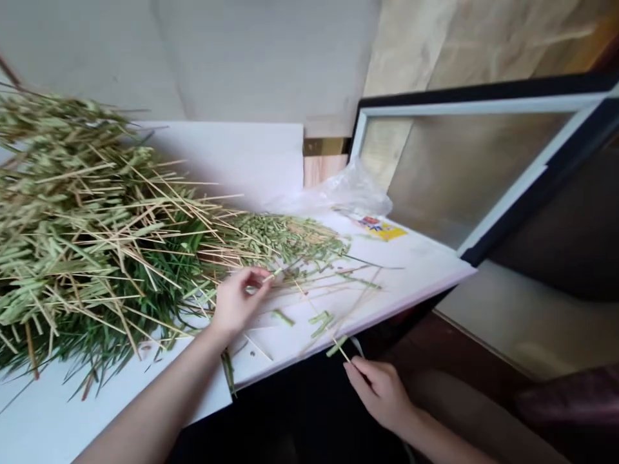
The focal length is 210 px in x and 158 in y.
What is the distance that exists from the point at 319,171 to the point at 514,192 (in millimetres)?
543

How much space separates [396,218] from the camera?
74.2 centimetres

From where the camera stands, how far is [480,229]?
478mm

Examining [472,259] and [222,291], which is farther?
[472,259]

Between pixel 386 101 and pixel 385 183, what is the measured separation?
0.977 ft

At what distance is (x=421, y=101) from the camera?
0.61 meters

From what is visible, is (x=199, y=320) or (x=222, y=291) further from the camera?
(x=199, y=320)

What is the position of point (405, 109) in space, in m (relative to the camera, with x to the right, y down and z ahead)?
(0.277, -0.471, 0.623)

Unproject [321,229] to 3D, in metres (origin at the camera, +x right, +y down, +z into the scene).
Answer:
(0.036, -0.012, 0.647)

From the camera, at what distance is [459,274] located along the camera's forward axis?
1.575ft

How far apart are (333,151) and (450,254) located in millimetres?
736

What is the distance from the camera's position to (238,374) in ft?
0.89

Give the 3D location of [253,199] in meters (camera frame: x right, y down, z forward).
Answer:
(-0.198, -0.154, 0.718)

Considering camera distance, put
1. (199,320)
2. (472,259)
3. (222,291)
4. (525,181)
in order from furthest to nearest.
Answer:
(472,259), (525,181), (199,320), (222,291)

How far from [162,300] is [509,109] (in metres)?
1.12

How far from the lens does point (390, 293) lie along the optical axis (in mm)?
414

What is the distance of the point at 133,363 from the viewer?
10.60 inches

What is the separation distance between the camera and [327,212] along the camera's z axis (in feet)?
2.51

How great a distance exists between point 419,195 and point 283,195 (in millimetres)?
466

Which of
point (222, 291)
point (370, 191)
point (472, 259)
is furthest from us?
point (370, 191)

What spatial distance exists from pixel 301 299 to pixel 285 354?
0.12m

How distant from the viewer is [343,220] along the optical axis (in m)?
0.71

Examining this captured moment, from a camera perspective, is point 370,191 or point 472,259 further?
point 370,191
